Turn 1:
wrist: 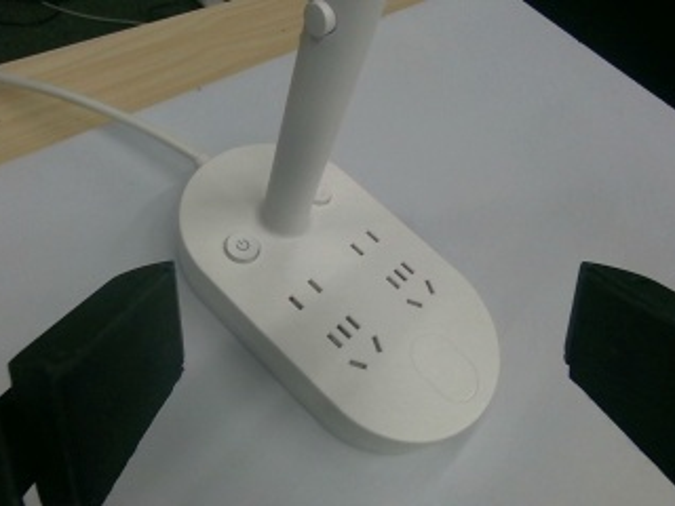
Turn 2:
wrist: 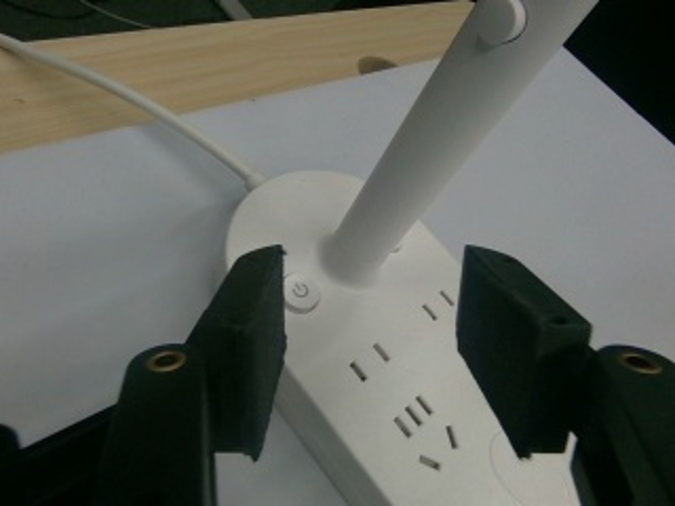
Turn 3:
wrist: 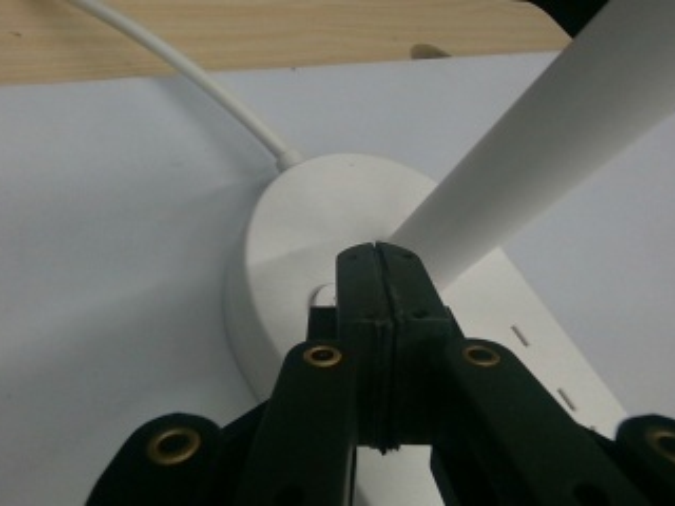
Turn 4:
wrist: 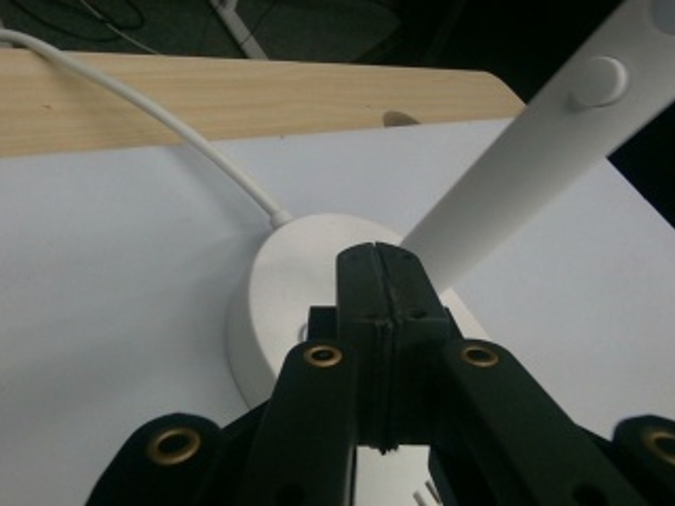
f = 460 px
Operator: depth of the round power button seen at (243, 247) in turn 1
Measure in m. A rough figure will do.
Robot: 0.21
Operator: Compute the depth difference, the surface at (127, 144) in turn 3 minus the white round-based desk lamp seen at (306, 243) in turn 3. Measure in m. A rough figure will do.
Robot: 0.03
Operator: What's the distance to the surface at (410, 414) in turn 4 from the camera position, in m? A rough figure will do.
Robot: 0.08
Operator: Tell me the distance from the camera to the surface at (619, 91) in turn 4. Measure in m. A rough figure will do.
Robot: 0.09
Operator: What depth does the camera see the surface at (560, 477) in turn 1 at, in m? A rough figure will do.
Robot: 0.23
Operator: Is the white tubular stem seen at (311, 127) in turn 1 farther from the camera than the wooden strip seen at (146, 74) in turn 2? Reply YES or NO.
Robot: NO
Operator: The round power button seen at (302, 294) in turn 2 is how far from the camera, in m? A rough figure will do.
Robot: 0.17
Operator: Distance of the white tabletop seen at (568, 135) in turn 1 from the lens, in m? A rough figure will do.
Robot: 0.38
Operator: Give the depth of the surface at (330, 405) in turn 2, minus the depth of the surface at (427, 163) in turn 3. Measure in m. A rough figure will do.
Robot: -0.08
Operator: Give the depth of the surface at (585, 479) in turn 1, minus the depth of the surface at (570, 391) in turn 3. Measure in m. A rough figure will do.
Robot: 0.08
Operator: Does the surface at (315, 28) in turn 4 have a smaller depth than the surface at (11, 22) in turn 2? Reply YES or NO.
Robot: NO
